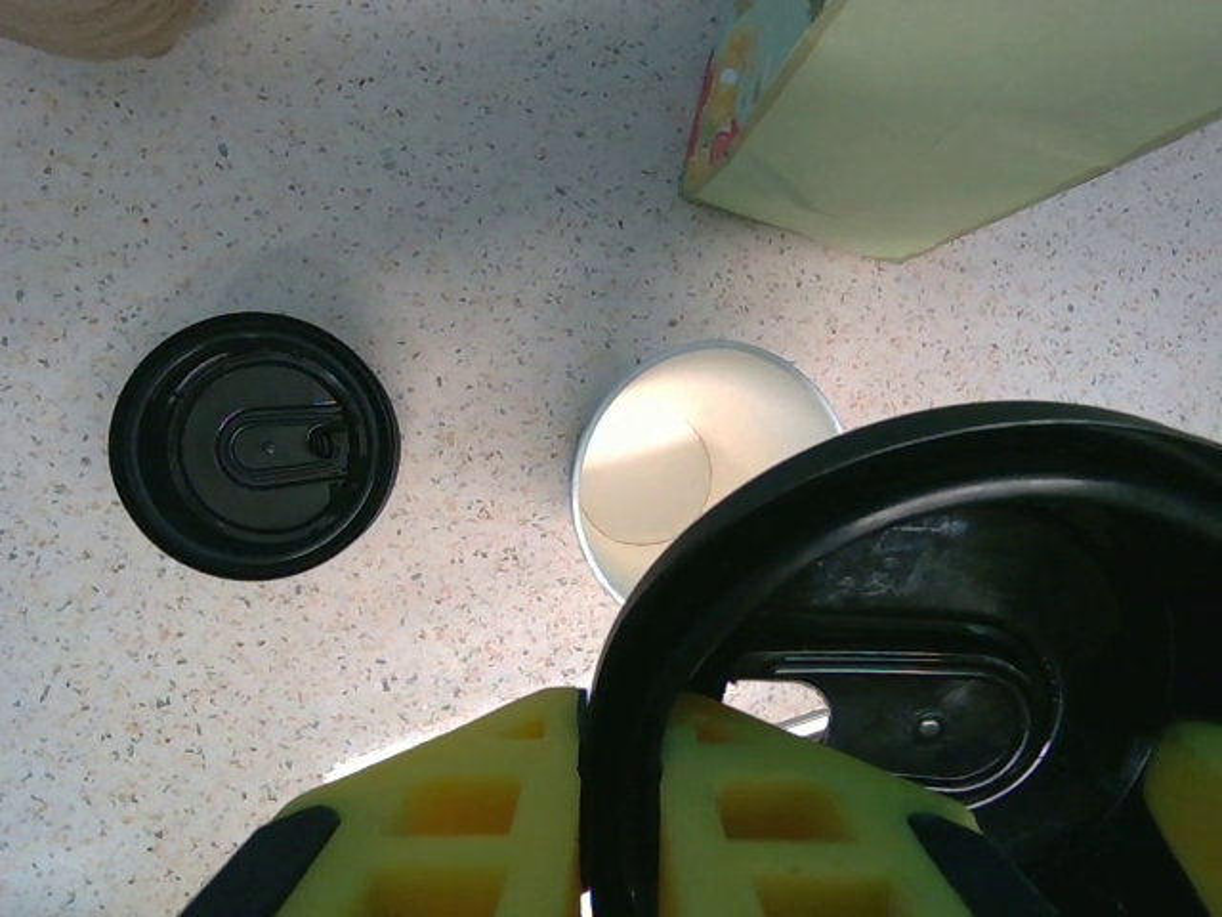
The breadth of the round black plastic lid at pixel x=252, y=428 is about 89 millimeters.
